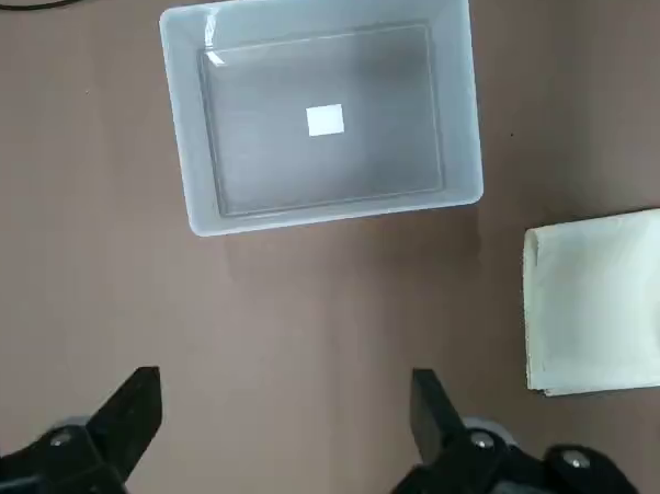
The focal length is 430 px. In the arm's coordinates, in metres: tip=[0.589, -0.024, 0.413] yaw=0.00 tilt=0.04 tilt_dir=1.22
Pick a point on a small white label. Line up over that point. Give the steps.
Small white label: at (325, 121)
Spot straight below the gripper: (306, 246)
Gap right in the picture ≈ 0.026 m
Gap up in the picture ≈ 0.164 m
Picture right, in the arm's axes = (cos(yaw), sin(yaw)) = (cos(0.00), sin(0.00)) = (1.000, 0.000)
Picture up, in the arm's axes = (-sin(yaw), cos(yaw)) = (0.000, 1.000)
Move = gap right × picture right + gap up × picture up = 0.026 × (1.000, 0.000) + 0.164 × (0.000, 1.000) = (0.026, 0.164) m
Target = tip + move = (0.589, -0.024) + (0.026, 0.164) = (0.615, 0.140) m
Distance to move = √(0.026² + 0.164²) = 0.166 m
Lined up to begin with (within 0.02 m)? 0.166 ≥ 0.02, so no
